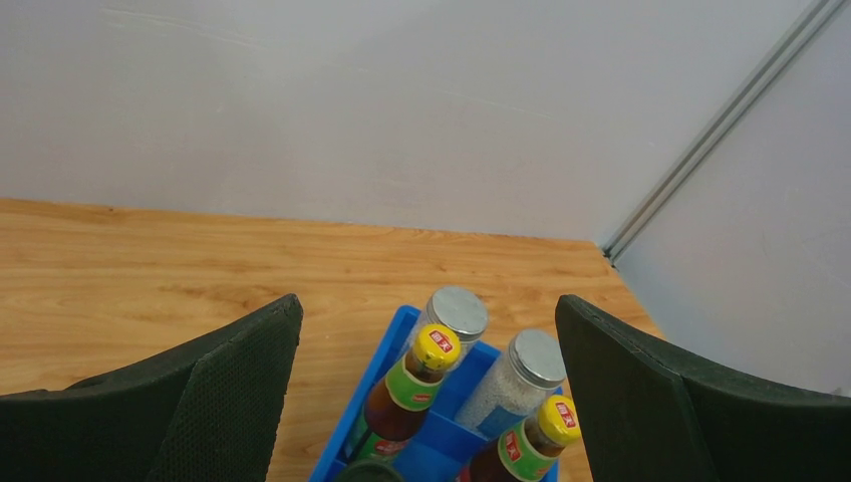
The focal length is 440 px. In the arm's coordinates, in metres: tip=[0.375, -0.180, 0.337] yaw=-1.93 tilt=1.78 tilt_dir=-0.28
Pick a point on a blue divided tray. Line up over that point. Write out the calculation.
Blue divided tray: pixel (445, 444)
Going straight down, the gripper lands: below the picture
Offset right in the picture ~ 0.121 m
Offset up in the picture ~ 0.120 m
Picture right, in the arm's axes = (cos(yaw), sin(yaw)) = (cos(-1.93), sin(-1.93)) = (-0.352, -0.936)
Picture up, in the arm's axes = (-sin(yaw), cos(yaw)) = (0.936, -0.352)
Move = offset right * picture right + offset up * picture up = 0.121 * (-0.352, -0.936) + 0.120 * (0.936, -0.352) = (0.070, -0.155) m
New position = tip + move = (0.375, -0.180) + (0.070, -0.155) = (0.445, -0.335) m
Length of the move = sqrt(0.070**2 + (-0.155)**2) = 0.170 m
Lined up before the move (within 0.02 m)? 0.170 >= 0.02, so no
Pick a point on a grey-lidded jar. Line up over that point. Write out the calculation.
Grey-lidded jar: pixel (524, 377)
Going straight down, the gripper lands: below the picture
Offset right in the picture ~ 0.149 m
Offset up in the picture ~ 0.127 m
Picture right, in the arm's axes = (cos(yaw), sin(yaw)) = (cos(-1.93), sin(-1.93)) = (-0.352, -0.936)
Picture up, in the arm's axes = (-sin(yaw), cos(yaw)) = (0.936, -0.352)
Move = offset right * picture right + offset up * picture up = 0.149 * (-0.352, -0.936) + 0.127 * (0.936, -0.352) = (0.066, -0.184) m
New position = tip + move = (0.375, -0.180) + (0.066, -0.184) = (0.441, -0.364) m
Length of the move = sqrt(0.066**2 + (-0.184)**2) = 0.195 m
Lined up before the move (within 0.02 m)? 0.195 >= 0.02, so no
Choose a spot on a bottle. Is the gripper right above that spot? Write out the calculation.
Bottle: pixel (402, 394)
Going straight down, the gripper lands: below the picture
Offset right in the picture ~ 0.041 m
Offset up in the picture ~ 0.083 m
Picture right, in the arm's axes = (cos(yaw), sin(yaw)) = (cos(-1.93), sin(-1.93)) = (-0.352, -0.936)
Picture up, in the arm's axes = (-sin(yaw), cos(yaw)) = (0.936, -0.352)
Move = offset right * picture right + offset up * picture up = 0.041 * (-0.352, -0.936) + 0.083 * (0.936, -0.352) = (0.063, -0.068) m
New position = tip + move = (0.375, -0.180) + (0.063, -0.068) = (0.438, -0.248) m
Length of the move = sqrt(0.063**2 + (-0.068)**2) = 0.093 m
Lined up (within 0.02 m)? 0.093 >= 0.02, so no
